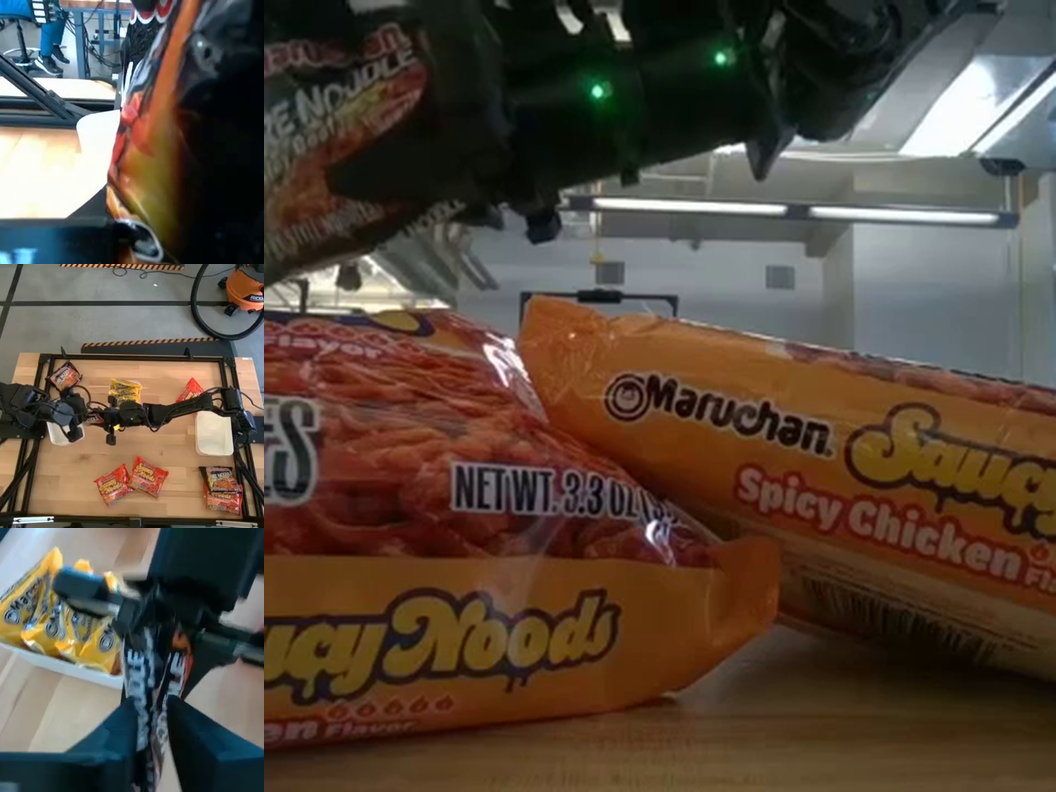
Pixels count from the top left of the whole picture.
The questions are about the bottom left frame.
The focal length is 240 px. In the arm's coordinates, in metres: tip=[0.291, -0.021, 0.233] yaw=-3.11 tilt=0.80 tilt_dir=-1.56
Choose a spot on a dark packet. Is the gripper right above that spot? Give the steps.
Dark packet: pixel (150, 686)
Spot straight below the gripper: (133, 752)
Gap right in the picture ≈ -0.001 m
Gap up in the picture ≈ 0.006 m
Picture right, in the arm's axes = (cos(yaw), sin(yaw)) = (cos(-3.11), sin(-3.11)) = (-1.000, -0.032)
Picture up, in the arm's axes = (-sin(yaw), cos(yaw)) = (0.032, -1.000)
Move = gap right · picture right + gap up · picture up = -0.001 · (-1.000, -0.032) + 0.006 · (0.032, -1.000) = (0.001, -0.006) m
Goal = tip + move = (0.291, -0.021) + (0.001, -0.006) = (0.292, -0.027) m
Length of the move = √(0.001² + (-0.006)²) = 0.006 m
Lined up (within 0.02 m)? 0.006 < 0.02, so yes
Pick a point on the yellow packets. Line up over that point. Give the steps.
Yellow packets: pixel (51, 623)
Spot straight below the gripper: (133, 752)
Gap right in the picture ≈ -0.104 m
Gap up in the picture ≈ 0.137 m
Picture right, in the arm's axes = (cos(yaw), sin(yaw)) = (cos(-3.11), sin(-3.11)) = (-1.000, -0.032)
Picture up, in the arm's axes = (-sin(yaw), cos(yaw)) = (0.032, -1.000)
Move = gap right · picture right + gap up · picture up = -0.104 · (-1.000, -0.032) + 0.137 · (0.032, -1.000) = (0.108, -0.134) m
Goal = tip + move = (0.291, -0.021) + (0.108, -0.134) = (0.399, -0.155) m
Length of the move = √(0.108² + (-0.134)²) = 0.172 m
Already lined up (within 0.02 m)? 0.172 ≥ 0.02, so no
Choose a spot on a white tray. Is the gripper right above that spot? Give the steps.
White tray: pixel (65, 666)
Spot straight below the gripper: (133, 752)
Gap right in the picture ≈ -0.092 m
Gap up in the picture ≈ 0.101 m
Picture right, in the arm's axes = (cos(yaw), sin(yaw)) = (cos(-3.11), sin(-3.11)) = (-1.000, -0.032)
Picture up, in the arm's axes = (-sin(yaw), cos(yaw)) = (0.032, -1.000)
Move = gap right · picture right + gap up · picture up = -0.092 · (-1.000, -0.032) + 0.101 · (0.032, -1.000) = (0.095, -0.098) m
Goal = tip + move = (0.291, -0.021) + (0.095, -0.098) = (0.386, -0.119) m
Length of the move = √(0.095² + (-0.098)²) = 0.136 m
Lined up (within 0.02 m)? 0.136 ≥ 0.02, so no
